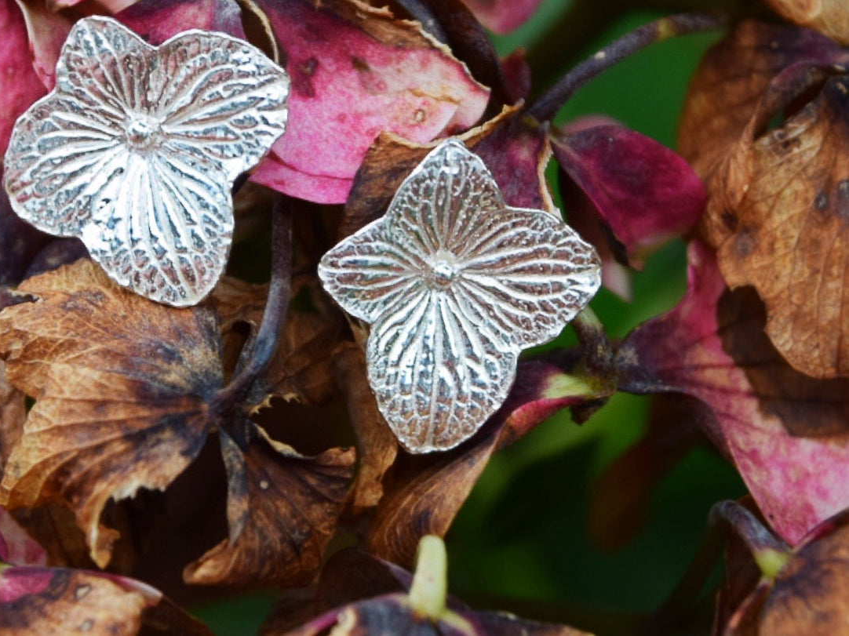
The width of the hydrangea-shaped silver earring @ (454, 296) is 1.6 cm.
The distance between the lens and the hydrangea-shaped silver earring @ (454, 296) is 11.4 cm.
